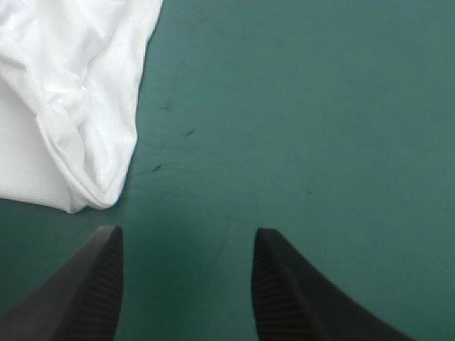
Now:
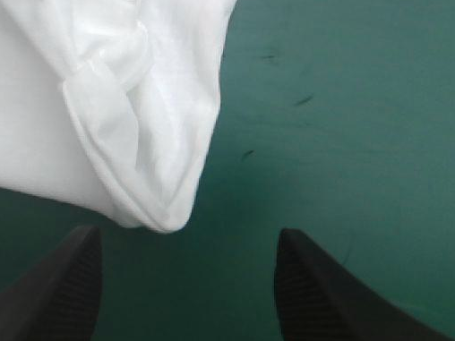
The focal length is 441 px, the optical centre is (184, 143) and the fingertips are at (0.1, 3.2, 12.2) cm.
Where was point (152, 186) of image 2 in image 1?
[94, 183]
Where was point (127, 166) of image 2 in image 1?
[77, 167]
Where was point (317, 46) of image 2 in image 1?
[195, 100]
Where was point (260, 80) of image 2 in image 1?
[161, 122]
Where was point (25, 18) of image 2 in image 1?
[14, 82]
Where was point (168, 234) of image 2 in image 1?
[105, 211]
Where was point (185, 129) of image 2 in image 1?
[115, 152]
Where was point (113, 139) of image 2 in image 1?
[68, 147]
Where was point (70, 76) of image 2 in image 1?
[41, 112]
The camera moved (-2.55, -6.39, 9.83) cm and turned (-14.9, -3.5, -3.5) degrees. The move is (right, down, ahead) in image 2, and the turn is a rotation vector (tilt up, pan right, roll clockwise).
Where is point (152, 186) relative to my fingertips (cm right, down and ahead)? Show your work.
In image 1: (94, 183)
Lens distortion: small
Corrected for the turn = (94, 183) rotated by (14.9, 3.5, 3.5) degrees = (122, 63)
Shift in y = 63 - 186 = -123 px
Pixels from centre = 63 - 143 = -80 px
Depth = (focal length * move down - pixels from centre * move ahead) / shift = (441 * (-6.39) - (-80) * 9.83) / (-123) = (-2817.99 - (-786.4)) / (-123) = -2031.59 / (-123) = 16.5 cm
Right of the camera = (x - centre x) * depth / focal length = (152 - 184) * 16.5 / 441 = -1.2 cm
Down from the camera = (y - centre y) * depth / focal length = (186 - 143) * 16.5 / 441 = 1.6 cm
From the fingertips = (right, down, depth) - fingertips = (-1.2, 1.6, 16.5) - (0.1, 3.2, 12.2) = (-1.3, -1.6, 4.3) cm
Would the fingertips close on that exact spot? no
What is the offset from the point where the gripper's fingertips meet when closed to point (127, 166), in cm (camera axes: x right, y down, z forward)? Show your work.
In image 1: (77, 167)
Lens distortion: small
Corrected for the turn = (77, 167) rotated by (14.9, 3.5, 3.5) degrees = (106, 46)
Shift in y = 46 - 166 = -120 px
Pixels from centre = 46 - 143 = -97 px
Depth = (focal length * move down - pixels from centre * move ahead) / shift = (441 * (-6.39) - (-97) * 9.83) / (-120) = (-2817.99 - (-953.51)) / (-120) = -1864.48 / (-120) = 15.5 cm
Right of the camera = (x - centre x) * depth / focal length = (127 - 184) * 15.5 / 441 = -2.0 cm
Down from the camera = (y - centre y) * depth / focal length = (166 - 143) * 15.5 / 441 = 0.8 cm
From the fingertips = (right, down, depth) - fingertips = (-2.0, 0.8, 15.5) - (0.1, 3.2, 12.2) = (-2.1, -2.4, 3.3) cm
Would the fingertips close on that exact spot? no
